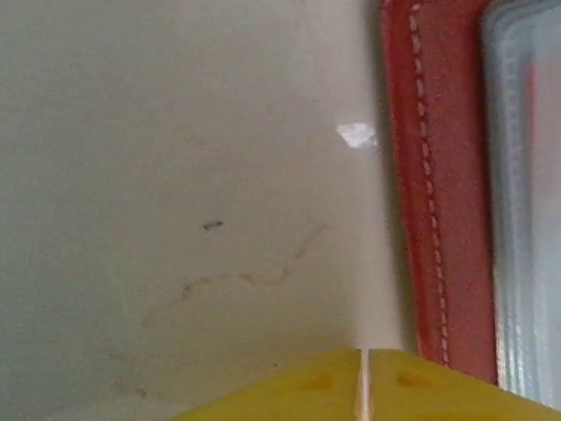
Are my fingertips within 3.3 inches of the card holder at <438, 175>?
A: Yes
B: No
A
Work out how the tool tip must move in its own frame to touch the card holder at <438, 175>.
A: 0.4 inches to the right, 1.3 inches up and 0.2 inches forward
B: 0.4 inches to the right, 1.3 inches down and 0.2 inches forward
A
